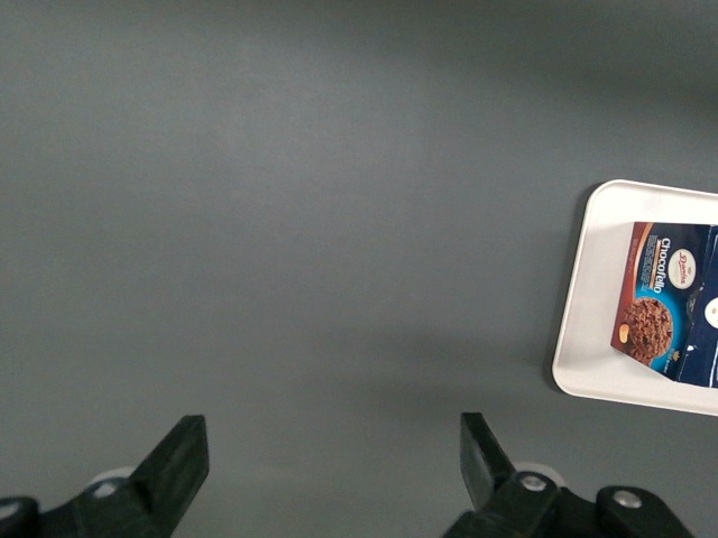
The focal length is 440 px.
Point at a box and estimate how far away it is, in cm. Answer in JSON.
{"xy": [669, 260], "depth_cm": 43.5}
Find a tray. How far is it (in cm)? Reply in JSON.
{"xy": [589, 369], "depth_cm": 53.5}
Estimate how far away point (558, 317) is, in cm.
52.7
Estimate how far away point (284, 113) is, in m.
0.491
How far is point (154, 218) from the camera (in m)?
0.511
